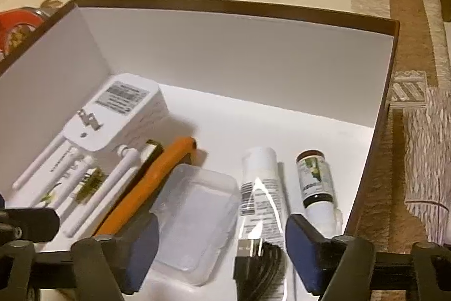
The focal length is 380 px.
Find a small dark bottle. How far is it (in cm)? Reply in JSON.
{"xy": [316, 179], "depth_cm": 27.4}
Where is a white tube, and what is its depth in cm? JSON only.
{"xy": [261, 186], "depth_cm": 28.0}
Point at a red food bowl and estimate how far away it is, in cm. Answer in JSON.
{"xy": [3, 36], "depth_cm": 41.9}
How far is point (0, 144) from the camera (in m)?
0.336
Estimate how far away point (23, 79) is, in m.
0.348
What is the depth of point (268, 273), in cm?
23.7
